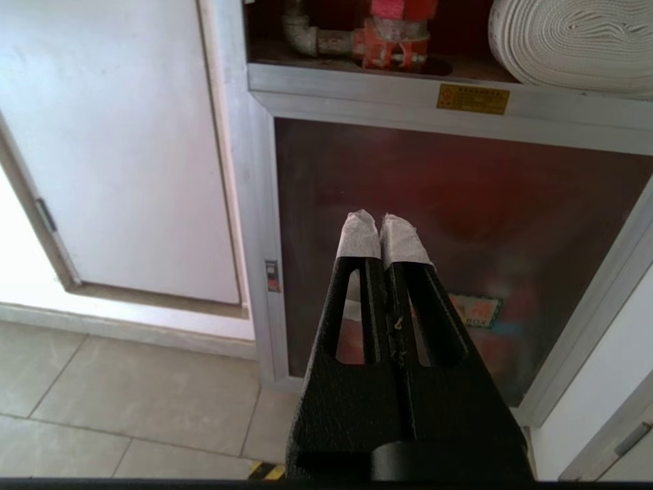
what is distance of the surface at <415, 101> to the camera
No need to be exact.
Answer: roughly 61 cm
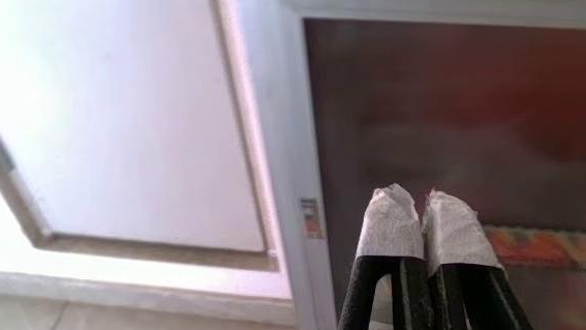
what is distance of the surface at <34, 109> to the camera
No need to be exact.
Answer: roughly 131 cm
